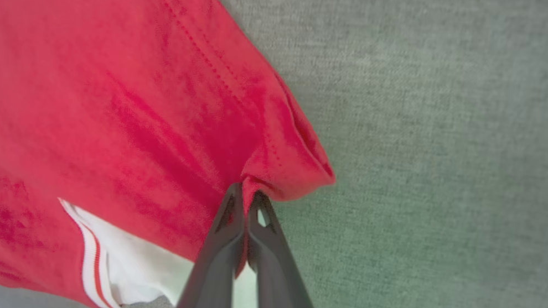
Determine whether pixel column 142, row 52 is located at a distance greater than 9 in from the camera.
nope
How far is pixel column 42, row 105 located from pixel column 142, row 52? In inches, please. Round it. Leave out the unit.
2
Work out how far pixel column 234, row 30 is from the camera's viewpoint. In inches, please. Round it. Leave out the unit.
4
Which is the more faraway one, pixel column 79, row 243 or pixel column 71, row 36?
pixel column 79, row 243
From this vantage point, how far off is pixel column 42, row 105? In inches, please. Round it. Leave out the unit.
5
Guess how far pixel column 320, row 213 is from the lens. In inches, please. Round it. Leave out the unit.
4
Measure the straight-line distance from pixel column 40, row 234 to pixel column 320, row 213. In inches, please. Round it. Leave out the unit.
6
